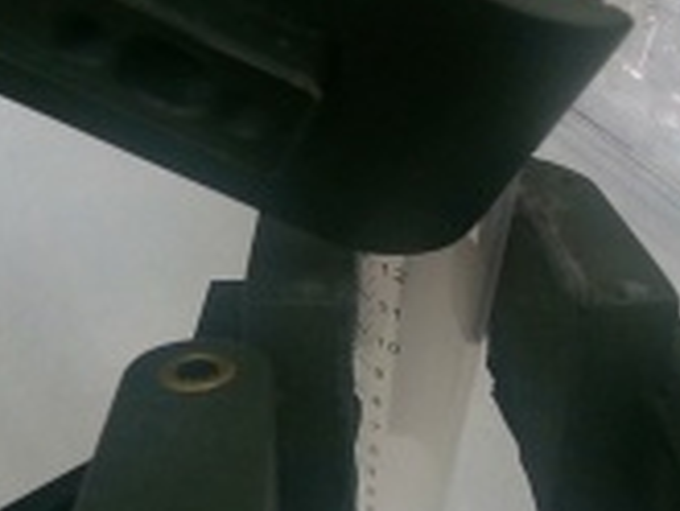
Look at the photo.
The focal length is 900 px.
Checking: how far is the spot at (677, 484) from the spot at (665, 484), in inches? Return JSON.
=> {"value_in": 0.1}
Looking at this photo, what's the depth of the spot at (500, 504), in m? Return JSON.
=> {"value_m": 0.196}
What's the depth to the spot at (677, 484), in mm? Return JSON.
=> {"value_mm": 77}
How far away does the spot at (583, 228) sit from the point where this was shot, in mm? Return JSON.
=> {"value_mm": 87}
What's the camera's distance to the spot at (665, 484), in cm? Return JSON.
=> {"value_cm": 7.9}
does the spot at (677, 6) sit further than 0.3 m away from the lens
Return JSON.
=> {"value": false}
